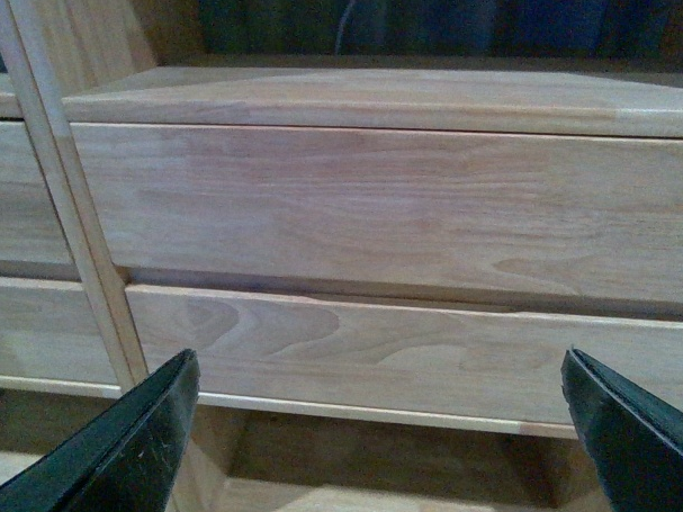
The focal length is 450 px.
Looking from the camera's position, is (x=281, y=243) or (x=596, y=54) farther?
(x=596, y=54)

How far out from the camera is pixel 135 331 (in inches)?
18.10

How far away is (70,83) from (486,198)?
33.5cm

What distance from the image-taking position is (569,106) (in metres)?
0.309

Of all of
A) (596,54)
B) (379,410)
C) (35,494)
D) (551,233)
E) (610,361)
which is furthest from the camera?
(596,54)

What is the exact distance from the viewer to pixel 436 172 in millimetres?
331

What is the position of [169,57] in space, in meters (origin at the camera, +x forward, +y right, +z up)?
(0.503, -0.193, 0.222)

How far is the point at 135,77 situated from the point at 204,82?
0.270 feet

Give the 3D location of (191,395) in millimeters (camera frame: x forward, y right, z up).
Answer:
(97, -33, -31)

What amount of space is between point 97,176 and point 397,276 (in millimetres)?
262

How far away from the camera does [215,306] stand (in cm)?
42.4

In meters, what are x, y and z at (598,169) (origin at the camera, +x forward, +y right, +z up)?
(0.316, 0.181, 0.061)

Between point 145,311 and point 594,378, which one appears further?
point 145,311

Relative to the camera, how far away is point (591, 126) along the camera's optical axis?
304 millimetres

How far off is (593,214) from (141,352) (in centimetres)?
44.6

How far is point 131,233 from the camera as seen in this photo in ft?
1.282

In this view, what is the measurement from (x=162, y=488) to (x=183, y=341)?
0.393 meters

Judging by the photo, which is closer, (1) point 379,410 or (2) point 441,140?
(2) point 441,140

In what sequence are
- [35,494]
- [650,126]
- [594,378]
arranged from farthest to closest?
[650,126] → [594,378] → [35,494]

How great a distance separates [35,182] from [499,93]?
38.7 centimetres

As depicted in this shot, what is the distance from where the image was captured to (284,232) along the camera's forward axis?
37.2 centimetres

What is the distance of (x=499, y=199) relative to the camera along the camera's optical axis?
33.6cm

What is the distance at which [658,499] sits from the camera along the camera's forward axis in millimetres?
74
